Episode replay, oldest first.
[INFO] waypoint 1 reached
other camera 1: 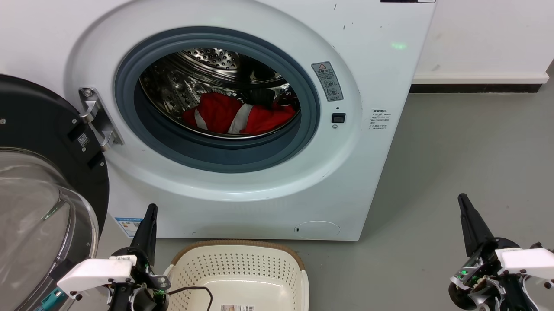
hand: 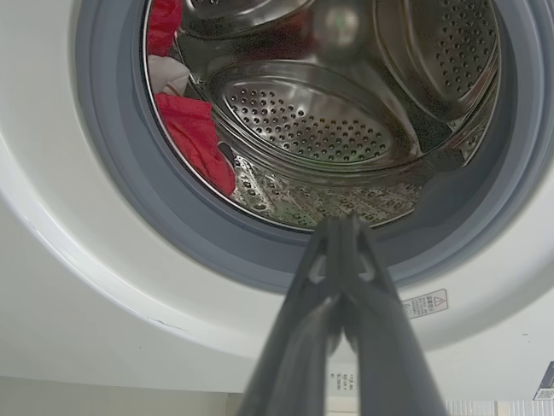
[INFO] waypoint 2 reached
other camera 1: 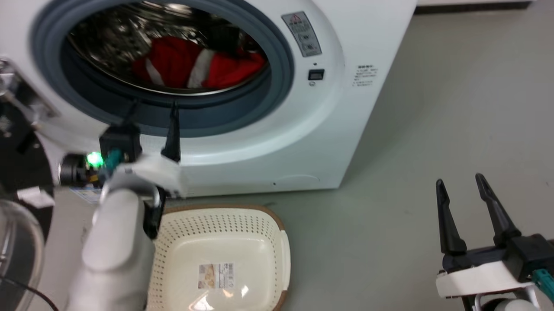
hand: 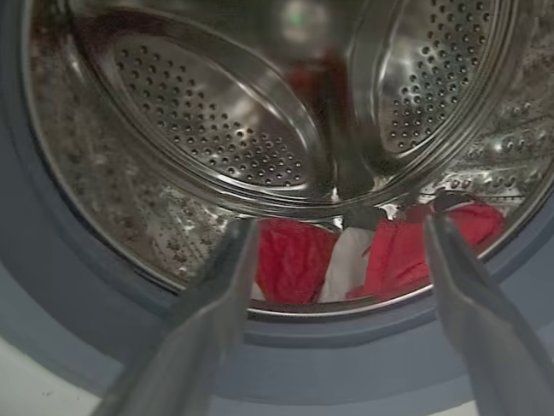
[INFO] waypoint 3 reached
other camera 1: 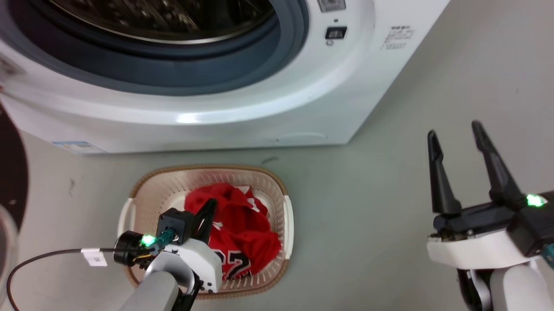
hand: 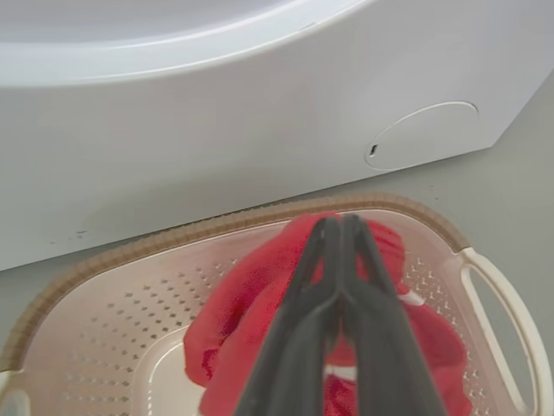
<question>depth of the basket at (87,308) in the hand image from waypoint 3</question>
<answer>It's about 30.8 cm away.</answer>
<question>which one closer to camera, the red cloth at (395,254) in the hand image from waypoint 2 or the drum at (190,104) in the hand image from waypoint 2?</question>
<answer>That would be the red cloth.</answer>
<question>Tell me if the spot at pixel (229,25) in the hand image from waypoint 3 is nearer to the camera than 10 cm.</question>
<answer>no</answer>
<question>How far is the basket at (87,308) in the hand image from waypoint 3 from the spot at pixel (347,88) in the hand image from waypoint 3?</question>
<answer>Somewhere around 23.3 cm.</answer>
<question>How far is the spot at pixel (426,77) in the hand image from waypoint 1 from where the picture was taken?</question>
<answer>It's about 63.7 cm away.</answer>
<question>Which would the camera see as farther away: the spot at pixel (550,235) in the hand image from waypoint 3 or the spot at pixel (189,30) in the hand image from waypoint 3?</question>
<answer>The spot at pixel (550,235) in the hand image from waypoint 3 is further.</answer>
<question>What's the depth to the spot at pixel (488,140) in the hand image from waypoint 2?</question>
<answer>Estimated at 50.4 cm.</answer>
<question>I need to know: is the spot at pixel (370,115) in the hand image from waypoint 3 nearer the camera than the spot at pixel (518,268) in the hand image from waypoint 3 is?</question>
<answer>yes</answer>
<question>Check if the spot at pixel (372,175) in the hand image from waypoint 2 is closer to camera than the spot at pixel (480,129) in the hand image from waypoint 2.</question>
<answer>no</answer>
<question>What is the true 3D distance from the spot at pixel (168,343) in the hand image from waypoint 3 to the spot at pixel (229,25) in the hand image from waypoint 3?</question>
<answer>~28.3 cm</answer>
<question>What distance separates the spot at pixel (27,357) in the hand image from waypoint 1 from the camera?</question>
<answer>50.0 cm, roughly.</answer>
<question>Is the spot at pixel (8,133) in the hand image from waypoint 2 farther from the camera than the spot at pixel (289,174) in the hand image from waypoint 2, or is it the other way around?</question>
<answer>The spot at pixel (289,174) in the hand image from waypoint 2 is the more distant one.</answer>
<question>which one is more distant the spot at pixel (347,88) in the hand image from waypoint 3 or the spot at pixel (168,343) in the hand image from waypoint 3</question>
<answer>the spot at pixel (168,343) in the hand image from waypoint 3</answer>
